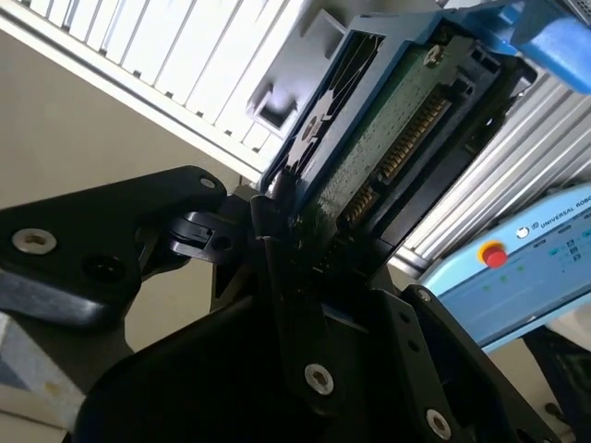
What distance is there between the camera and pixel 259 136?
18.05 inches

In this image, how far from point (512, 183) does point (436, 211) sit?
0.348ft

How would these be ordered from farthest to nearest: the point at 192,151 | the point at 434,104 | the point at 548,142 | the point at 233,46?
the point at 192,151, the point at 548,142, the point at 233,46, the point at 434,104

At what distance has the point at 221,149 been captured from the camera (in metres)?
0.47

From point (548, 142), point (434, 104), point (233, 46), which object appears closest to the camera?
point (434, 104)

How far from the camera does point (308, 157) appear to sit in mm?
146

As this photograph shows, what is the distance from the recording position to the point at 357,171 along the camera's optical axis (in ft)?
0.35

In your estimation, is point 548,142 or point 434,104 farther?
point 548,142

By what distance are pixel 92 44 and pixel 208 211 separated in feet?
1.33

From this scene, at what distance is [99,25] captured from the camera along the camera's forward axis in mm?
396

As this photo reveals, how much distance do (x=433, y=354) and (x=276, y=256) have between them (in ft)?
0.18

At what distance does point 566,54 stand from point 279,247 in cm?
7.6

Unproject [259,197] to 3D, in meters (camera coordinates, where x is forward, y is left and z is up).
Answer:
(0.127, 0.012, 0.008)

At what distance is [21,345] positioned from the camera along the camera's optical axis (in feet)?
0.20

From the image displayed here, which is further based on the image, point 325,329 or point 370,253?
point 370,253

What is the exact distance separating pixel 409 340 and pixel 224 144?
1.348ft

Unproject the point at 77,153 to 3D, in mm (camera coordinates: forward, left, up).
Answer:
(1315, 785, 239)

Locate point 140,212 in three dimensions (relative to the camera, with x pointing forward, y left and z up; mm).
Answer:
(87, 37, 2)

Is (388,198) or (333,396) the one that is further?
(388,198)

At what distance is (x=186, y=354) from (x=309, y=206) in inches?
2.76

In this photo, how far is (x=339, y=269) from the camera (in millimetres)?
109

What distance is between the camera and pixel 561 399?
87.6 cm

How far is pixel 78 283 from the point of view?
0.210 ft
